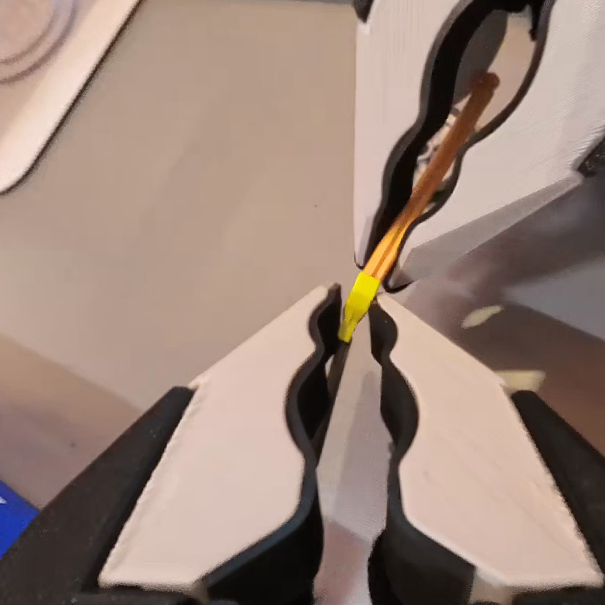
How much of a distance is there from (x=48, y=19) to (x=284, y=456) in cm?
39.5

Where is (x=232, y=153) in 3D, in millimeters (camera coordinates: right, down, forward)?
(-33, -74, 269)

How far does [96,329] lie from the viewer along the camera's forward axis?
0.867ft

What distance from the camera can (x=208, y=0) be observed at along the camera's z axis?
1.067 ft

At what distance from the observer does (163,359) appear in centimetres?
23.9

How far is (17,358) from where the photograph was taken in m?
0.281

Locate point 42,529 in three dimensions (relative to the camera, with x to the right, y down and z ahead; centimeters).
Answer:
(-3.5, 3.2, 7.2)

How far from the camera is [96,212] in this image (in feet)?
0.975

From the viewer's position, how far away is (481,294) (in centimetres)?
18.4

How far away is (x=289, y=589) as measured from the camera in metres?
0.070

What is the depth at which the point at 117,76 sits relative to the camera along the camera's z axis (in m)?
0.336

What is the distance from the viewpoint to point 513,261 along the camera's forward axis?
0.602ft

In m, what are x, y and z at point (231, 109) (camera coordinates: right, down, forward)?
(-0.035, -0.100, 0.282)
